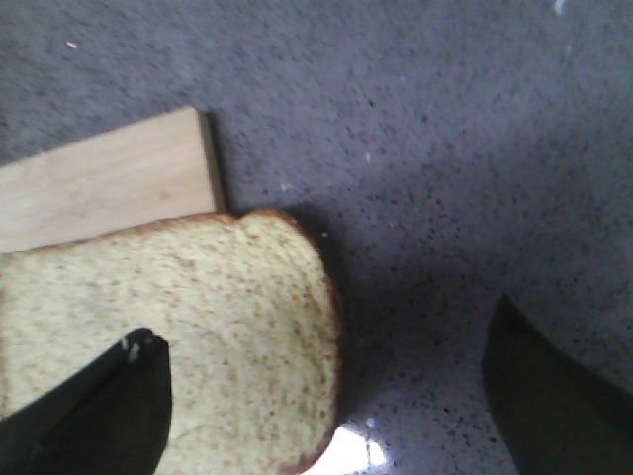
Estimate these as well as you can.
Operator: Give the depth of the spot at column 264, row 235 relative to the camera.
Robot: The depth of the spot at column 264, row 235 is 7.9 inches.
Operator: Give the depth of the spot at column 100, row 78 relative to the camera.
Robot: The depth of the spot at column 100, row 78 is 10.7 inches.
Operator: Give the depth of the spot at column 256, row 319 relative to the camera.
Robot: The depth of the spot at column 256, row 319 is 7.6 inches.
Operator: Give the depth of the spot at column 47, row 299 relative to the camera.
Robot: The depth of the spot at column 47, row 299 is 8.5 inches.
Operator: Give the depth of the spot at column 540, row 37 relative to the camera.
Robot: The depth of the spot at column 540, row 37 is 9.3 inches.
Operator: Give the depth of the spot at column 224, row 188 relative to the camera.
Robot: The depth of the spot at column 224, row 188 is 9.6 inches.
Operator: What depth would a depth sensor at the camera report for the spot at column 91, row 103?
Robot: The estimated depth of the spot at column 91, row 103 from the camera is 10.5 inches.
Operator: Let me check the distance from the spot at column 91, row 103 to the spot at column 256, row 319.
Robot: The distance separating the spot at column 91, row 103 and the spot at column 256, row 319 is roughly 6.3 inches.
